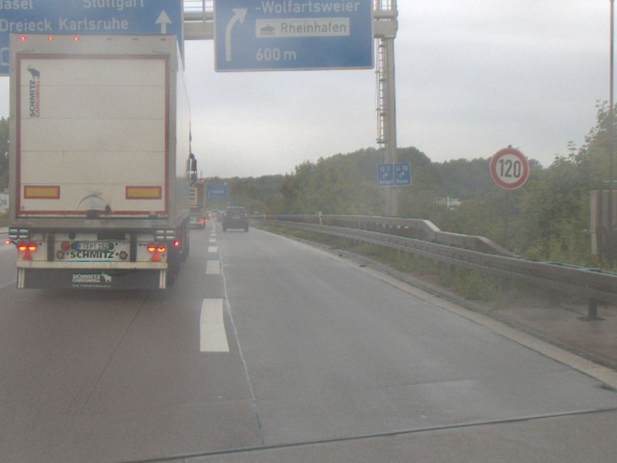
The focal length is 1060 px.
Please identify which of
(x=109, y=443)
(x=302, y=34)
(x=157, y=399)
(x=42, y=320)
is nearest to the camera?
(x=109, y=443)

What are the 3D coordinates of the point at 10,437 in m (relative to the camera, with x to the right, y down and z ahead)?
(-1.93, 1.27, 6.73)

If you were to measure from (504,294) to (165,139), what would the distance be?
18.5 ft

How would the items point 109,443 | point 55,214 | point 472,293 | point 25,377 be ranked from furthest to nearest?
1. point 472,293
2. point 55,214
3. point 25,377
4. point 109,443

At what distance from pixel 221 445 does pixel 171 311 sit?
868 cm

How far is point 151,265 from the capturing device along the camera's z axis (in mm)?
15197

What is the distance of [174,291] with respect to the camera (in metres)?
15.2

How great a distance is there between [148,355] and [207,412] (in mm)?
2785

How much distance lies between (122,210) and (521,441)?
367 inches

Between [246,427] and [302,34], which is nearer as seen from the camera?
[246,427]

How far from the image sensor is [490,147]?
20.3m

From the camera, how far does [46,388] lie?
8.52 metres

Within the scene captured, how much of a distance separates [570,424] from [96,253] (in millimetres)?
9096

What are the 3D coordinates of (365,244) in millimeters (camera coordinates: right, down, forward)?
(1843, 391, 35158)

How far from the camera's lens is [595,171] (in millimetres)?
25820

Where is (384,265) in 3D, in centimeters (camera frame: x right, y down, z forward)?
(184, 77, 2607)

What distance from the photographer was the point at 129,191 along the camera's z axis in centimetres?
1515

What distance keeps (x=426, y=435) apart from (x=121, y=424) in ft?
6.79

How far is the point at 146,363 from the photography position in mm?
9892

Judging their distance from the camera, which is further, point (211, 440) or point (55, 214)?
point (55, 214)

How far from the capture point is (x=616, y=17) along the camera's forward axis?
680 inches

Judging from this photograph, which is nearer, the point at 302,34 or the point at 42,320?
the point at 42,320

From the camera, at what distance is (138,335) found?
39.3ft
